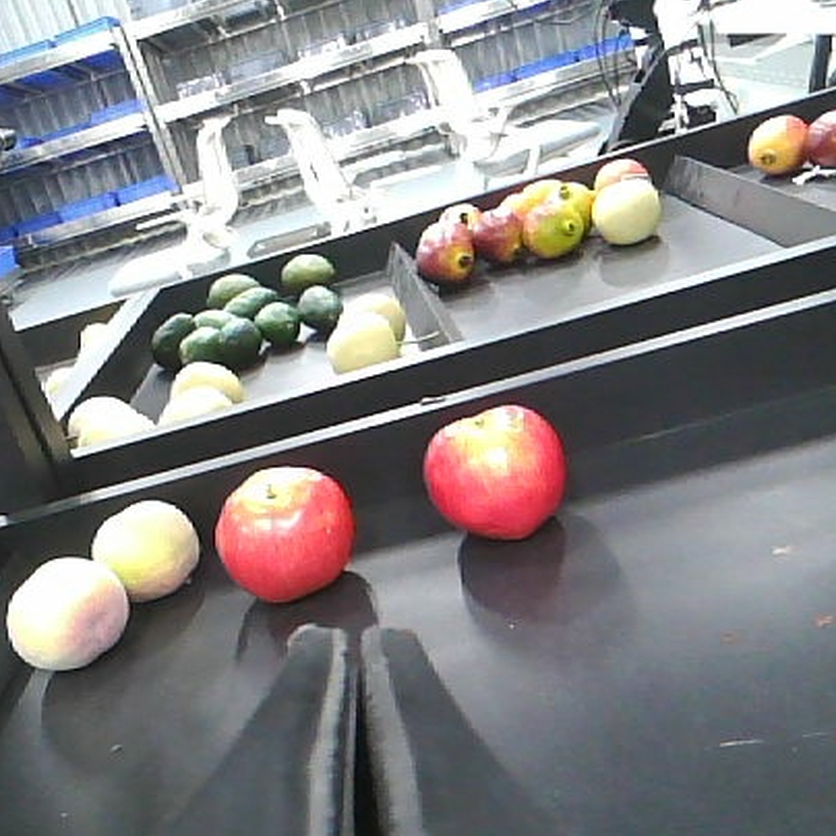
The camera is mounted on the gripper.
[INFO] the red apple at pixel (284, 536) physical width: 0.097 meters.
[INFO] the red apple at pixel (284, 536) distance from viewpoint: 0.695 meters.
